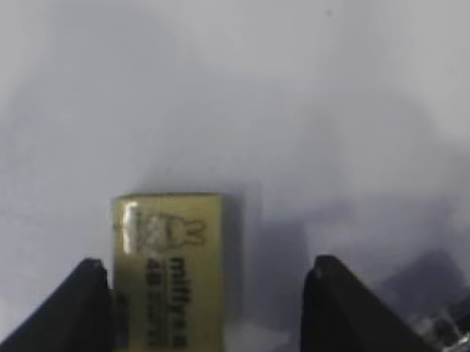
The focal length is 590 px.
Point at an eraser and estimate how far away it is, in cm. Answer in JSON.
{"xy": [170, 276], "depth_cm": 11.4}
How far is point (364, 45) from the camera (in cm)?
12.2
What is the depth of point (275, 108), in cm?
12.4
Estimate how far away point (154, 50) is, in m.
0.13
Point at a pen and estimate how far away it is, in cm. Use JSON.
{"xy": [454, 317], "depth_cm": 11.4}
